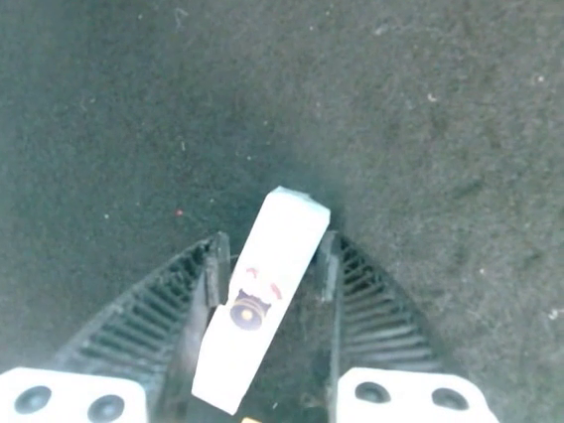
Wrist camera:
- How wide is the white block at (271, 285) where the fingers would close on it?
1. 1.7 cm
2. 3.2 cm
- 1
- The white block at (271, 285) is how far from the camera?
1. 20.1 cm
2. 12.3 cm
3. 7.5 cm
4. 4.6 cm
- 2
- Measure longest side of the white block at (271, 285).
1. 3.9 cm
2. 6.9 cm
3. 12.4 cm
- 2
